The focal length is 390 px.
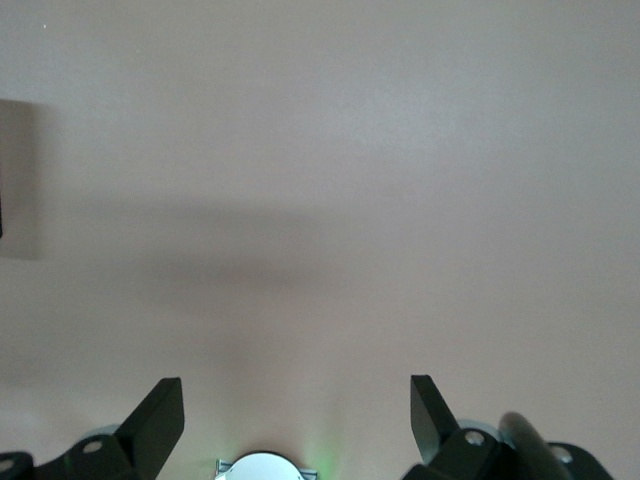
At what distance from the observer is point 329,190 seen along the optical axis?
605mm

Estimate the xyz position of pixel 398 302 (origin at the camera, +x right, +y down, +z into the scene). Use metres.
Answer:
(0.125, 0.100, 0.639)

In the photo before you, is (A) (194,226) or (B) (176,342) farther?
(B) (176,342)

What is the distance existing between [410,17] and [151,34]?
1.240 ft

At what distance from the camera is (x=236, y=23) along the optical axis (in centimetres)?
55.7

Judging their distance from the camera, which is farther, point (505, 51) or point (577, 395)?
point (577, 395)

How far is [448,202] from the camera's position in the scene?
602 millimetres

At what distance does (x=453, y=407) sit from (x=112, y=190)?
681mm

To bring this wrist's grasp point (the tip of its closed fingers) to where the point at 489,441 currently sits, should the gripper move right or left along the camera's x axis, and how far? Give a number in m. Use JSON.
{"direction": "right", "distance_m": 0.058}

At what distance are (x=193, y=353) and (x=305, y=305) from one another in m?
0.22

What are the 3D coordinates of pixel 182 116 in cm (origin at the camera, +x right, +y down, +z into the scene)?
(-21.4, -19.1, 58.8)

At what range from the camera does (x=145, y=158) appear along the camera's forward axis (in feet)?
1.98

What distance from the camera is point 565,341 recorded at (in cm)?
64.3

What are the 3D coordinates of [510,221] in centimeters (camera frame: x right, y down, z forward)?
(29.5, -3.2, 60.4)

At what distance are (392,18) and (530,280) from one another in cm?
45.6

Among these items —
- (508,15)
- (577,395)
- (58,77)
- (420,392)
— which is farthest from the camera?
(577,395)

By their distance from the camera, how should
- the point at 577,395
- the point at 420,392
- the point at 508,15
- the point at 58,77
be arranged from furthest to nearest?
the point at 577,395 → the point at 58,77 → the point at 508,15 → the point at 420,392

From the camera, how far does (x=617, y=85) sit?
1.829 feet

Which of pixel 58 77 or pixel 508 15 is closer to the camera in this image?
pixel 508 15

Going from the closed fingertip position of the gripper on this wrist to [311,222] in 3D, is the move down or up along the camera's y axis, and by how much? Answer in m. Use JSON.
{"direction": "up", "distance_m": 0.090}

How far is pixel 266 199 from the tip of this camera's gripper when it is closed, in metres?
0.47

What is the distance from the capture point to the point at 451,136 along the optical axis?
58.1 centimetres

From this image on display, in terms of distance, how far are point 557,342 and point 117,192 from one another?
2.508 feet

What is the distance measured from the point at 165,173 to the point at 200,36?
0.21m

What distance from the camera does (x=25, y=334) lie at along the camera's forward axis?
2.212 feet

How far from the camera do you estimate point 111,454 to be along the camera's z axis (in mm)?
101

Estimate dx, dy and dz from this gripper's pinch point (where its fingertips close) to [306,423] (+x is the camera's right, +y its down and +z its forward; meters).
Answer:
(-0.018, 0.267, 0.529)
